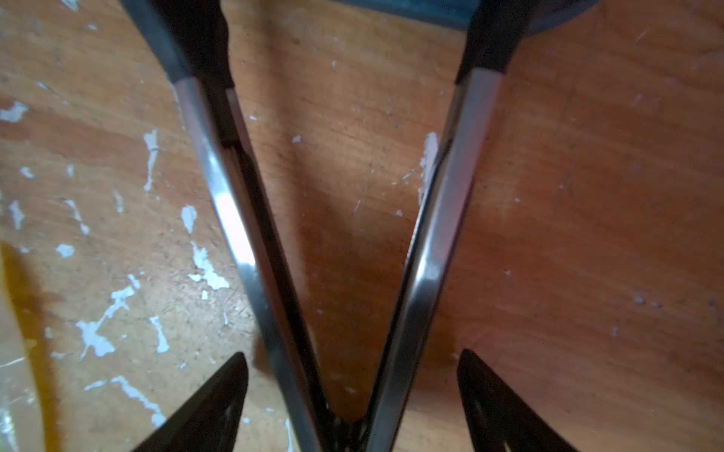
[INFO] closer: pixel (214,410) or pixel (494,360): pixel (214,410)
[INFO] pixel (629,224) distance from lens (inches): 4
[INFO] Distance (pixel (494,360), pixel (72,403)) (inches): 7
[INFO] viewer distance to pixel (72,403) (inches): 4
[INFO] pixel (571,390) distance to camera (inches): 4
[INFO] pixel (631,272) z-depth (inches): 4
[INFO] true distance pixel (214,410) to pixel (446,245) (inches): 3
